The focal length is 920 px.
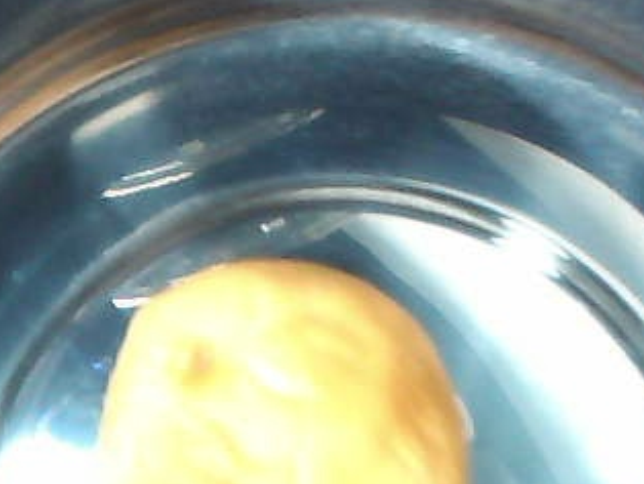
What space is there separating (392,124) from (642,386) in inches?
2.39

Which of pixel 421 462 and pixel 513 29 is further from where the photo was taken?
pixel 513 29

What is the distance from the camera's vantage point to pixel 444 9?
135 mm

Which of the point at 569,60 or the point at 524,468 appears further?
the point at 524,468

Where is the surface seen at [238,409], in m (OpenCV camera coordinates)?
(-0.009, 0.019, 0.103)

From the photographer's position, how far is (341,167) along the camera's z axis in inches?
6.25

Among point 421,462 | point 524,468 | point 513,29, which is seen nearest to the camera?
point 421,462

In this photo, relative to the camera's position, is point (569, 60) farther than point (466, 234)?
No

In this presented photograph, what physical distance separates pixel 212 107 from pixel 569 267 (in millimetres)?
65

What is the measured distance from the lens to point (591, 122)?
0.458ft

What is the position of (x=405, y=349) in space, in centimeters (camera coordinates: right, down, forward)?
(1.0, 1.3, 11.1)

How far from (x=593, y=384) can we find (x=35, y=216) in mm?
97

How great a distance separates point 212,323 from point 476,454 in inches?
2.66

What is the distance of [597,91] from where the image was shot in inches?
5.35

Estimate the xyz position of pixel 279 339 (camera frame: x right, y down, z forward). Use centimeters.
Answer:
(-0.5, 1.1, 10.6)

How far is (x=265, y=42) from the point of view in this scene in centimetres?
14.1

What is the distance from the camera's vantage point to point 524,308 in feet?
0.520

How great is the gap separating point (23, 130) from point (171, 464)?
0.064 meters

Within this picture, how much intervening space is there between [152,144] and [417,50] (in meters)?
0.044

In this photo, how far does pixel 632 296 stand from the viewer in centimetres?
15.4

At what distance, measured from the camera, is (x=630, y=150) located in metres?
0.139

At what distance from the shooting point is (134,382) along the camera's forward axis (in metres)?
0.108

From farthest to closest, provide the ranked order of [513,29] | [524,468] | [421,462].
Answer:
[524,468] > [513,29] > [421,462]
